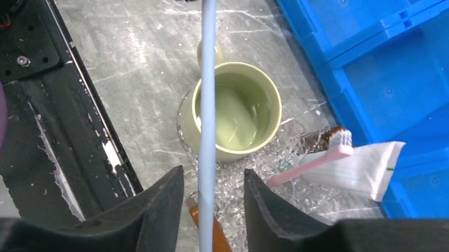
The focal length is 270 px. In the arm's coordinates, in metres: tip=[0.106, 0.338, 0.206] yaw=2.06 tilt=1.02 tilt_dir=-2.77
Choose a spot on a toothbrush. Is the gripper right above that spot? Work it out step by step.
Toothbrush: at (339, 151)
Going straight down, the gripper lands at: (212, 173)
Gap right in the picture ≈ 0.083 m
Gap up in the picture ≈ 0.015 m
Picture right, in the arm's axes = (cos(yaw), sin(yaw)) = (cos(2.06), sin(2.06)) = (-0.470, 0.883)
Picture up, in the arm's axes = (-sin(yaw), cos(yaw)) = (-0.883, -0.470)
Move = gap right · picture right + gap up · picture up = 0.083 · (-0.470, 0.883) + 0.015 · (-0.883, -0.470) = (-0.052, 0.066) m
Goal = tip + move = (0.106, 0.338) + (-0.052, 0.066) = (0.054, 0.404) m
Length of the move = √((-0.052)² + 0.066²) = 0.084 m
Lined up (within 0.02 m)? 0.084 ≥ 0.02, so no
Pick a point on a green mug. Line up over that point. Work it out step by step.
Green mug: at (246, 94)
Going straight down, the gripper lands at: (212, 173)
Gap right in the picture ≈ 0.062 m
Gap up in the picture ≈ 0.096 m
Picture right, in the arm's axes = (cos(yaw), sin(yaw)) = (cos(2.06), sin(2.06)) = (-0.470, 0.883)
Picture up, in the arm's axes = (-sin(yaw), cos(yaw)) = (-0.883, -0.470)
Move = gap right · picture right + gap up · picture up = 0.062 · (-0.470, 0.883) + 0.096 · (-0.883, -0.470) = (-0.114, 0.010) m
Goal = tip + move = (0.106, 0.338) + (-0.114, 0.010) = (-0.008, 0.348) m
Length of the move = √((-0.114)² + 0.010²) = 0.114 m
Lined up before the move (within 0.02 m)? 0.114 ≥ 0.02, so no
